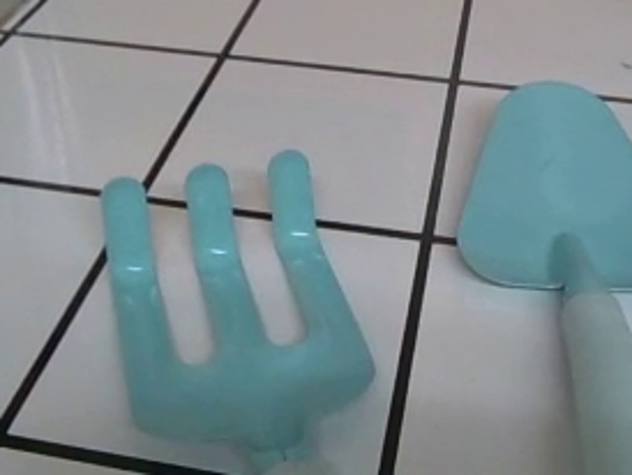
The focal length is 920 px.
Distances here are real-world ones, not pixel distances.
Tell me how far it is between point x=531, y=259 and point x=619, y=430.
7.4cm.
Tell me how far it is between point x=266, y=197 and point x=330, y=137.
4.2cm.
Tell me how far it is between point x=190, y=400 and point x=455, y=77.
19.5cm.
Of point x=330, y=137 and point x=190, y=400, which is a longer way from the camera?
Point x=330, y=137.
Compute the depth difference, point x=266, y=197 minus point x=619, y=430.
10.1cm.
Which is farther out, point x=455, y=77 or point x=531, y=259?
Point x=455, y=77.
Tell me the distance from the viewpoint to point x=612, y=201.
29.1cm.
